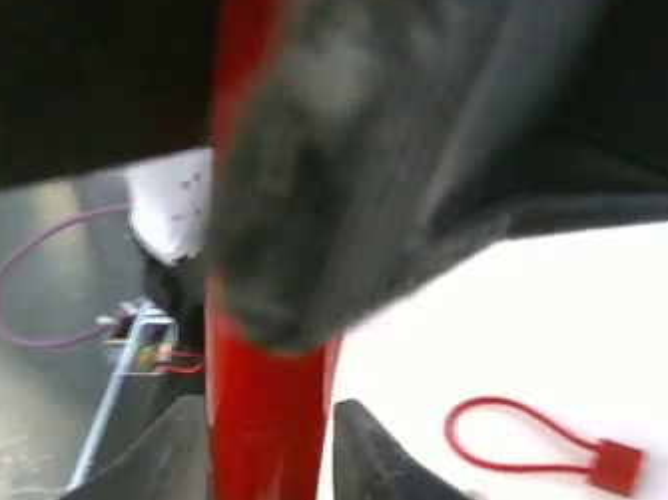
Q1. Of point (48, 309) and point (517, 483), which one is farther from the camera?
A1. point (48, 309)

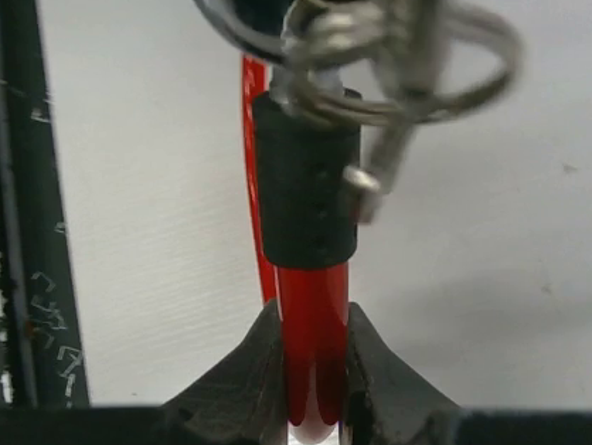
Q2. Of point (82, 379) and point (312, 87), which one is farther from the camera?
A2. point (82, 379)

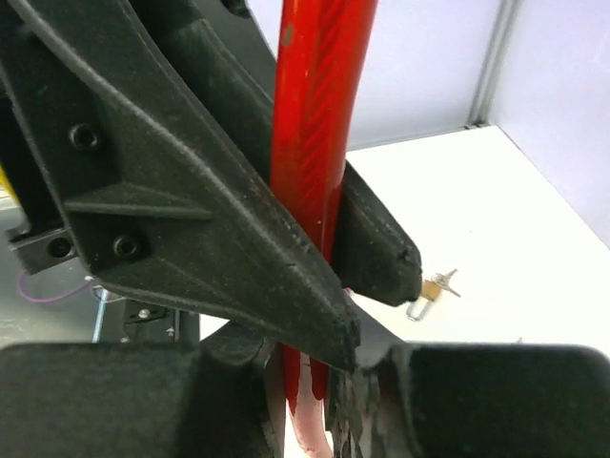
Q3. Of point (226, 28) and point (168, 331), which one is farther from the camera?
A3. point (168, 331)

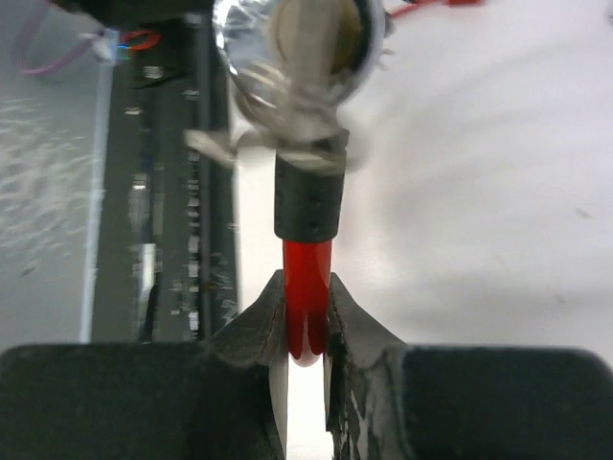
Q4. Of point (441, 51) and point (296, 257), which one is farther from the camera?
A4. point (441, 51)

